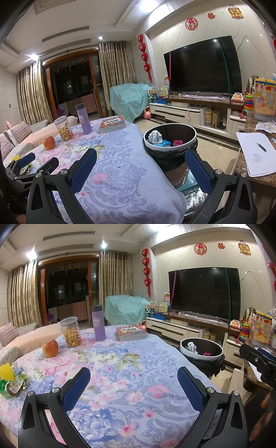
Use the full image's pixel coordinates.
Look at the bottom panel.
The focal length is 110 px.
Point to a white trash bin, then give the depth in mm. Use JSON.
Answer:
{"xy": [201, 348], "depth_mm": 459}

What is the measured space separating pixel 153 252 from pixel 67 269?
2609 mm

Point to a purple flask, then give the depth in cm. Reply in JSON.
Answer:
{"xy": [98, 323], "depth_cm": 54.3}

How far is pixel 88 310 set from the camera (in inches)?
133.78

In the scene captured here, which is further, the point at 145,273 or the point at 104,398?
the point at 145,273

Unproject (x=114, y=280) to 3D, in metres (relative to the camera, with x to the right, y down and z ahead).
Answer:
(-0.497, -1.530, 2.563)

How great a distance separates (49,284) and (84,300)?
1.479 meters

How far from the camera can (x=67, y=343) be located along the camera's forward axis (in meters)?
0.504

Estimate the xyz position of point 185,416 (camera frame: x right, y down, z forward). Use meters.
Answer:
(0.108, 0.161, 0.154)

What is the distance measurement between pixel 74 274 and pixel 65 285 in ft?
1.557

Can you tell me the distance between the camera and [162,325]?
1.781 m

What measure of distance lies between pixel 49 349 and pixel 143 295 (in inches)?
100.30

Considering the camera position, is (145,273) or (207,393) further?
(145,273)

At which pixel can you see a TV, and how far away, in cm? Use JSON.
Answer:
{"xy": [204, 293], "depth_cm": 114.3}

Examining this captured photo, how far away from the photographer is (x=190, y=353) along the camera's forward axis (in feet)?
1.115

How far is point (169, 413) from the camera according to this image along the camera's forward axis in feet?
0.554

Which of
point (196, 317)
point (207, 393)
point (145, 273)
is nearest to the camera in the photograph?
point (207, 393)

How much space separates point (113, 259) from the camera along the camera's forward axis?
2.321 meters

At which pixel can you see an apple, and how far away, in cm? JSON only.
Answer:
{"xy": [50, 348], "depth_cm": 38.4}

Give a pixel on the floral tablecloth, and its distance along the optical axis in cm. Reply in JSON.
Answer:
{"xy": [131, 362], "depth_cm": 36.4}

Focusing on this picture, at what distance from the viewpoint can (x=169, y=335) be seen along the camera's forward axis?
66.59 inches

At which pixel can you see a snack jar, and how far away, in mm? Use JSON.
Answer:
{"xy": [71, 332], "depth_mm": 486}

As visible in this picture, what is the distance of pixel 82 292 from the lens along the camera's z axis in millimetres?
3136
